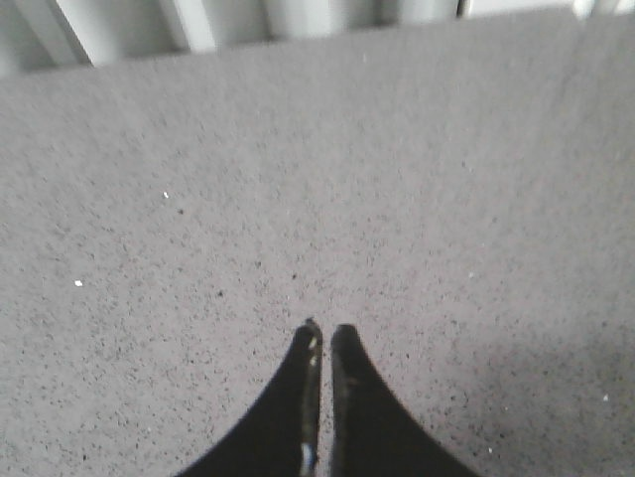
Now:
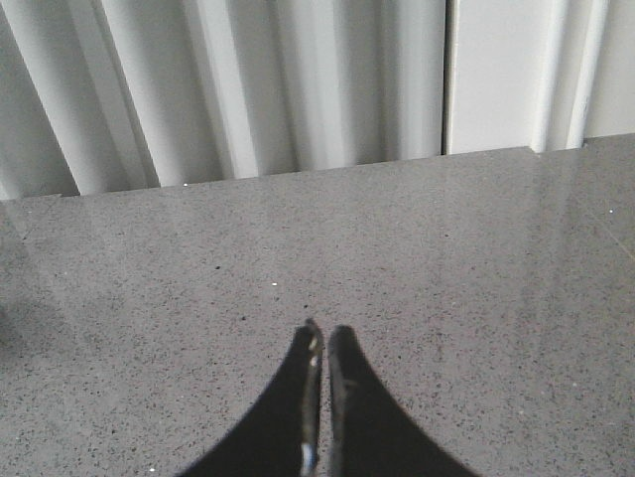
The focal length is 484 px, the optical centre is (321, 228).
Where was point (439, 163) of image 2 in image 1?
[454, 33]
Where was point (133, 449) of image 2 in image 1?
out of view
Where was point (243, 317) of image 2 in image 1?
[220, 292]
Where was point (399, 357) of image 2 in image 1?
[407, 356]
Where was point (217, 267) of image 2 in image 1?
[180, 211]
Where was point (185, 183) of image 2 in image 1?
[122, 57]
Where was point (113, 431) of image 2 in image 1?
[85, 457]
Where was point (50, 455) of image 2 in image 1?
out of view
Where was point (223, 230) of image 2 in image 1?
[181, 146]
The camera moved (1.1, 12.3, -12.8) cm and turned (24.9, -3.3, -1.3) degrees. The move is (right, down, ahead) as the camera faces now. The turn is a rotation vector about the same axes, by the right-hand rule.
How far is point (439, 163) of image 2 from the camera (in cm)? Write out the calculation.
Same point in image 1: (454, 33)
Lens distortion: small
Without the rotation = (454, 33) rotated by (-24.9, 3.3, 1.3) degrees = (476, 255)
Parallax in y = 255 - 163 = 92 px
Pixels from centre = 255 - 228 = 27 px
Depth = (focal length * move down - pixels from centre * move ahead) / parallax = (484 * 12.3 - 27 * (-12.8)) / 92 = (5953.2 - (-345.6)) / 92 = 6298.8 / 92 = 68.5 cm
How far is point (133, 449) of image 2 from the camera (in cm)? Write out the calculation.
Same point in image 1: out of view, so can't triangulate
Estimated depth ~ 35.8 cm
